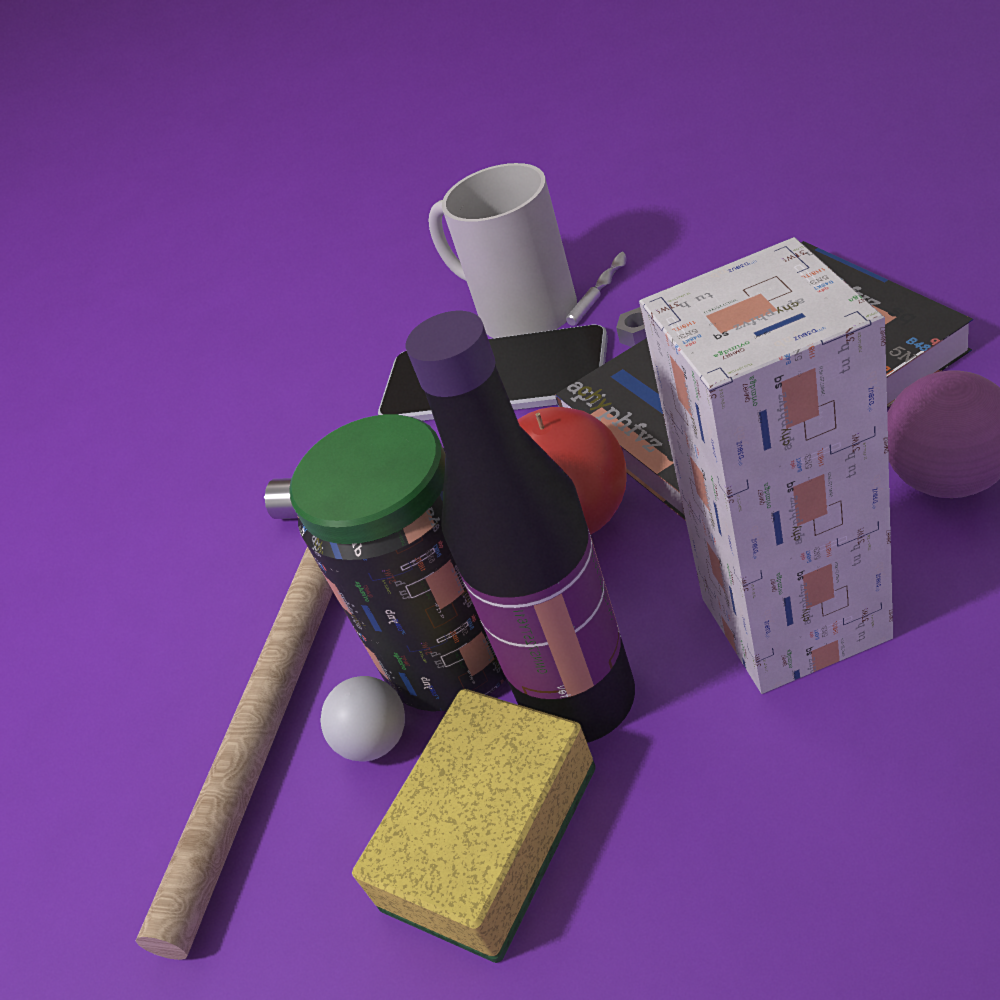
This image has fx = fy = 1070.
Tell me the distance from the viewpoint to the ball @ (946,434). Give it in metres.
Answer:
approximately 0.534 metres
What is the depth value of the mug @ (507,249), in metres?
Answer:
approximately 0.731 metres
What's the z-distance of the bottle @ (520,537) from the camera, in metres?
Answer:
approximately 0.434 metres
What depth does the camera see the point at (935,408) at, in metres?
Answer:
approximately 0.539 metres
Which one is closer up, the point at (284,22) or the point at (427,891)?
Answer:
the point at (427,891)
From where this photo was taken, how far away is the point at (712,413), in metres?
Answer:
approximately 0.401 metres
